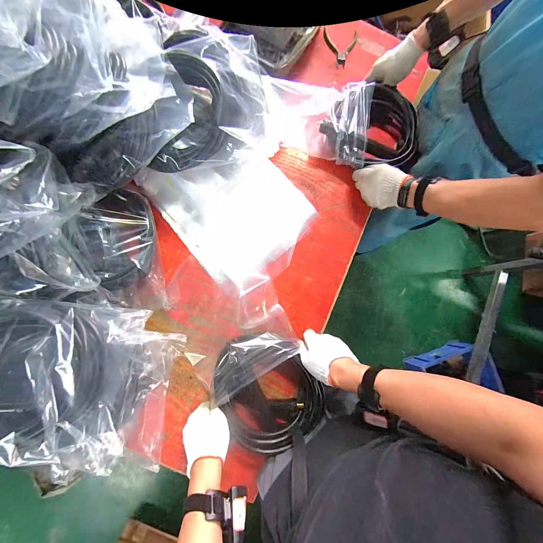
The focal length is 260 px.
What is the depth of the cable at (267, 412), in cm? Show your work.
Opposite edges: (230, 341), (292, 446)
Physical size across the view ≈ 25.8 cm
Size in the image = sqrt((292 - 230)^2 + (446 - 341)^2) = 122 px
Depth = focal length * physical size / size in the image = 260 * 25.8 / 122 = 55.0 cm
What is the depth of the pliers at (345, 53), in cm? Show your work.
Opposite edges: (325, 26), (344, 66)
Physical size across the view ≈ 12.0 cm
Size in the image = sqrt((344 - 325)^2 + (66 - 26)^2) = 44 px
Depth = focal length * physical size / size in the image = 260 * 12.0 / 44 = 70.9 cm
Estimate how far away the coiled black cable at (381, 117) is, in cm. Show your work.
Opposite edges: (320, 127), (417, 127)
Physical size across the view ≈ 23.6 cm
Size in the image = 417 - 320 = 97 px
Depth = focal length * physical size / size in the image = 260 * 23.6 / 97 = 63.3 cm
